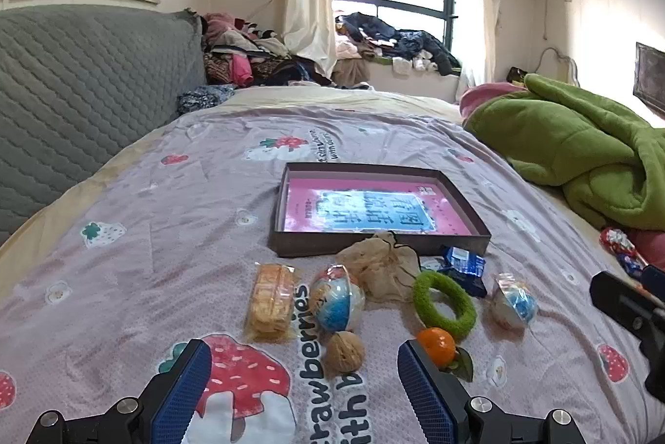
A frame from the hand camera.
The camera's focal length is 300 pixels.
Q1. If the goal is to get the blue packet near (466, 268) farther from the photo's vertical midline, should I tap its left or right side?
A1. Left

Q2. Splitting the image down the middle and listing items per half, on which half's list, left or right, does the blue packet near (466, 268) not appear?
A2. Left

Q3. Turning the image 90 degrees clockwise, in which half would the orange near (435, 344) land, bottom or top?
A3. Bottom

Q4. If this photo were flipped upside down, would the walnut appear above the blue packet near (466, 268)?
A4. Yes

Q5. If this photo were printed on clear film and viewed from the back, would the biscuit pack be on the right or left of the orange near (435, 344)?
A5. Right

